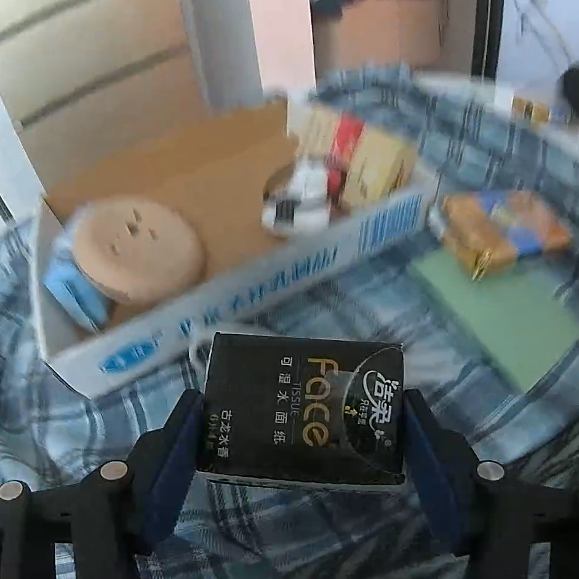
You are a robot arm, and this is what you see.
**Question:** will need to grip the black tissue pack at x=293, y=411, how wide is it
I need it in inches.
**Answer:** around 2.3 inches

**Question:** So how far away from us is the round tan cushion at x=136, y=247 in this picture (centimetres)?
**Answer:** around 19.8 centimetres

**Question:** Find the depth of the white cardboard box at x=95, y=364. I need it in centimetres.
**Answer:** around 15.5 centimetres

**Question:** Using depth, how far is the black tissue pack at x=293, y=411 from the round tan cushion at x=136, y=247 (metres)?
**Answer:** around 0.142 metres

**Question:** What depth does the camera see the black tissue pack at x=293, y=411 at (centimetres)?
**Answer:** around 10.8 centimetres

